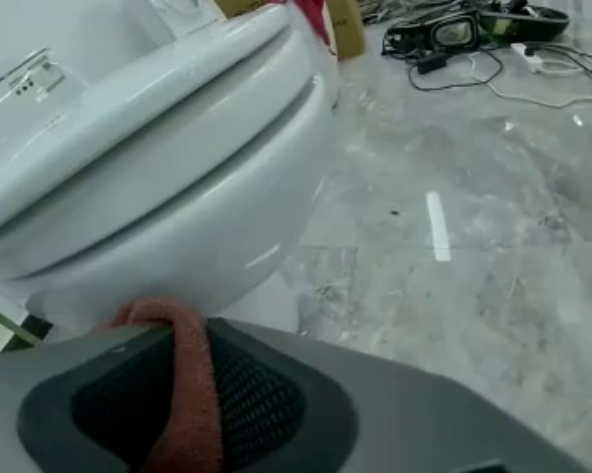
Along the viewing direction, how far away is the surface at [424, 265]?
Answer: In this image, the depth of the surface at [424, 265] is roughly 47.1 centimetres.
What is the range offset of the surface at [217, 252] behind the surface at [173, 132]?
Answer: Seen from the camera, the surface at [217, 252] lies further off than the surface at [173, 132] by about 2.6 centimetres.
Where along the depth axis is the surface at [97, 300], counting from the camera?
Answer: The estimated depth of the surface at [97, 300] from the camera is 9.7 centimetres.
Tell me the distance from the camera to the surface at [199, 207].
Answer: The surface at [199, 207] lies at roughly 9.6 centimetres from the camera.
